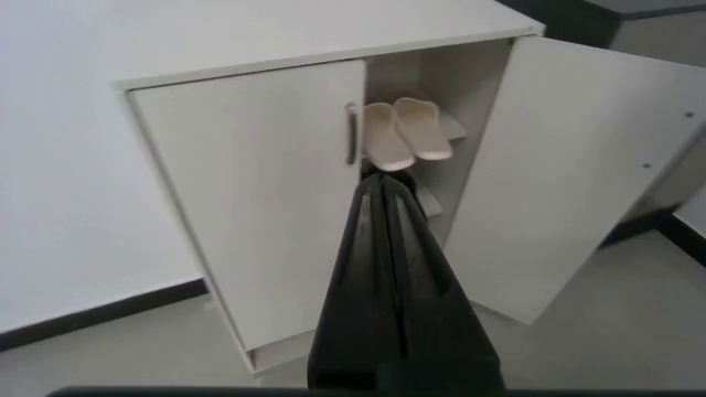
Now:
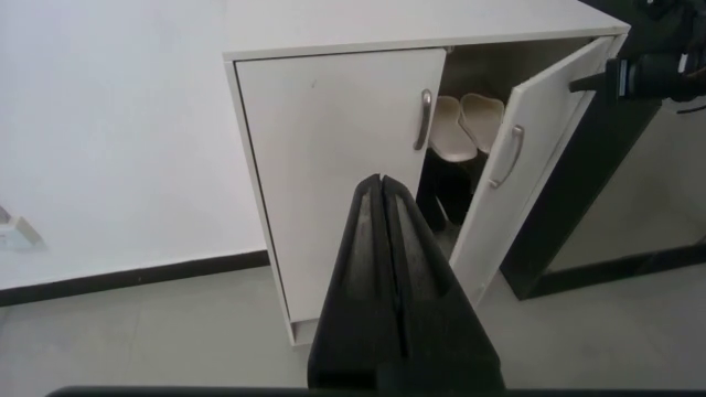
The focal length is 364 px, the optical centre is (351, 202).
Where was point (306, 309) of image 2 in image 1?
[262, 335]
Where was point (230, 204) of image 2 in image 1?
[169, 232]
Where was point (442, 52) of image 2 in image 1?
[361, 63]
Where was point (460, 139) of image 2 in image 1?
[397, 147]
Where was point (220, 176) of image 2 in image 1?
[153, 205]
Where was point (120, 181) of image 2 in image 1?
[37, 221]
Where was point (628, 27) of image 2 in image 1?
[542, 26]
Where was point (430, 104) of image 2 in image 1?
[357, 116]
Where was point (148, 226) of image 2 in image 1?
[78, 265]
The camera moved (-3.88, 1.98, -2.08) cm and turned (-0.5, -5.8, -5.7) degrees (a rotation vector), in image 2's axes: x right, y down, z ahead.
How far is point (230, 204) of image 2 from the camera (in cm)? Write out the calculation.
In image 1: (169, 232)
Lens distortion: small
With the camera's turn undone = (169, 232) rotated by (0.5, 5.8, 5.7) degrees = (211, 212)
Disparity in x = 211 - 230 = -19 px
Pixels from centre = 211 - 351 = -140 px
Depth = (focal length * move right - pixels from centre * move ahead) / disparity = (364 * (-3.88) - (-140) * (-2.08)) / (-19) = (-1412.32 - 291.2) / (-19) = -1703.52 / (-19) = 89.7 cm
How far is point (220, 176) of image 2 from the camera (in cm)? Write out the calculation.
In image 1: (153, 205)
Lens distortion: small
With the camera's turn undone = (153, 205) rotated by (0.5, 5.8, 5.7) degrees = (199, 185)
Disparity in x = 199 - 220 = -21 px
Pixels from centre = 199 - 351 = -152 px
Depth = (focal length * move right - pixels from centre * move ahead) / disparity = (364 * (-3.88) - (-152) * (-2.08)) / (-21) = (-1412.32 - 316.16) / (-21) = -1728.48 / (-21) = 82.3 cm
